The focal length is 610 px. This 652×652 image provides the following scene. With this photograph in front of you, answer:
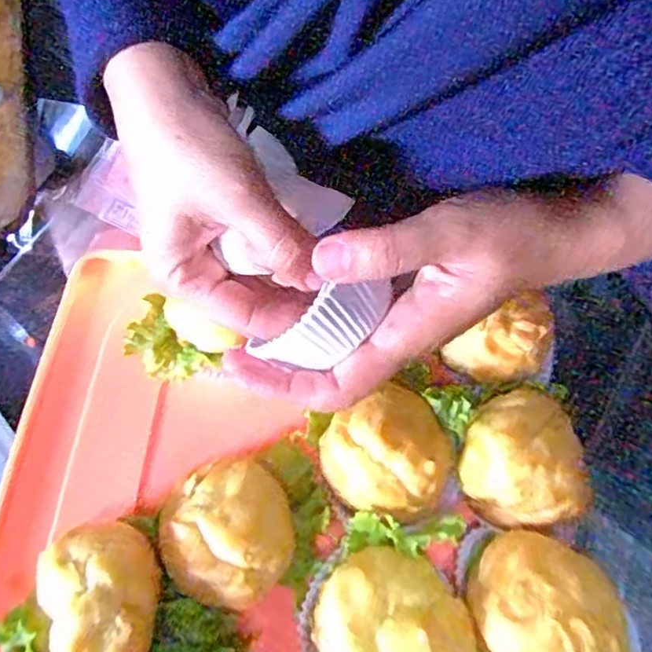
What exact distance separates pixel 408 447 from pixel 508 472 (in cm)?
4.7

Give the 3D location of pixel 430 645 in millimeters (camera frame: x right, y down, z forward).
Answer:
(38, 124, 294)

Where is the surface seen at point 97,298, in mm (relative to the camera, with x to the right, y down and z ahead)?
(-146, -20, 369)

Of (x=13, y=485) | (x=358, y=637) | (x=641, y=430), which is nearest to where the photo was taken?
(x=358, y=637)

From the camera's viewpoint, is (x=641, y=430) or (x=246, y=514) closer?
(x=246, y=514)

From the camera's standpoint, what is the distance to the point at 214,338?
0.341 m

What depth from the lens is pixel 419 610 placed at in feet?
0.984

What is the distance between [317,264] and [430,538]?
0.496 feet

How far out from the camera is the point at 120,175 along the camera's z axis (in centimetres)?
37.6

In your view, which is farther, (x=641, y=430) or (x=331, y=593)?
(x=641, y=430)

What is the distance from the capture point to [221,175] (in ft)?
0.720

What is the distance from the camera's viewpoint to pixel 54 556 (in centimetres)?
28.2

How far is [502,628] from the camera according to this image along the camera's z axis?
0.303m

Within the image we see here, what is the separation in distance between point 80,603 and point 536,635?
189 mm

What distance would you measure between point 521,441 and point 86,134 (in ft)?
1.048

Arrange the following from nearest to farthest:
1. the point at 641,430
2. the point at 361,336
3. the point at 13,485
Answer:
the point at 361,336
the point at 13,485
the point at 641,430

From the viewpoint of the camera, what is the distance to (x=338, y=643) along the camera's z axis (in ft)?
0.952

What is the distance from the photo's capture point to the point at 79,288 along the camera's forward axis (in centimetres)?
36.8

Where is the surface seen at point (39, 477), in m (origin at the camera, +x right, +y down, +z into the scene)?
(-0.157, 0.077, 0.333)

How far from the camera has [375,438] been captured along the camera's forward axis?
317mm

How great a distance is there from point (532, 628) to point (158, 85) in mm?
271

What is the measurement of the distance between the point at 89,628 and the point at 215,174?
7.48 inches

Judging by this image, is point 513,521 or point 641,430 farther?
point 641,430
